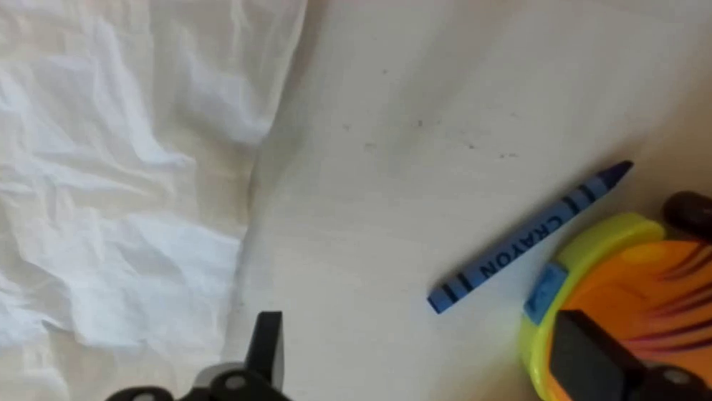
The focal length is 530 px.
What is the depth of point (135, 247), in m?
0.172
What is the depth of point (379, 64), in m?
0.164
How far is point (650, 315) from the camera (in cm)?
16.9
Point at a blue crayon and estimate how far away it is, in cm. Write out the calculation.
Pixel: (540, 227)
Edge pixels: (431, 305), (631, 162)
Span in the image = √((631 − 431)² + (305 − 162)²) = 246 px
True span ≈ 8.6 cm
Distance from the camera = focal length × true span / span in the image = 530 × 8.6 / 246 = 18.5 cm
